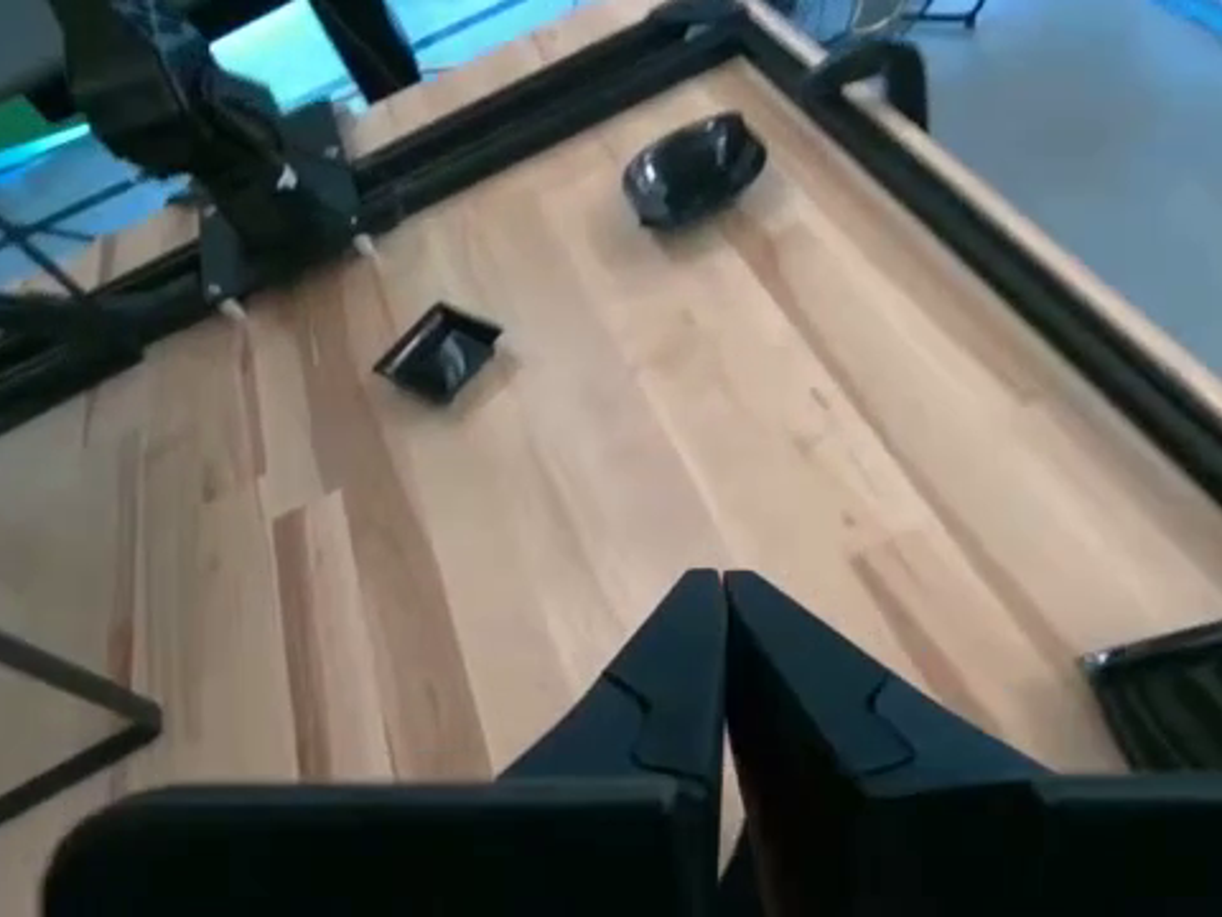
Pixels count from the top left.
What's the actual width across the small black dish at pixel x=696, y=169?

0.088 m, roughly.

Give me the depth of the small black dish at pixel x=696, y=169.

0.512 m, roughly.

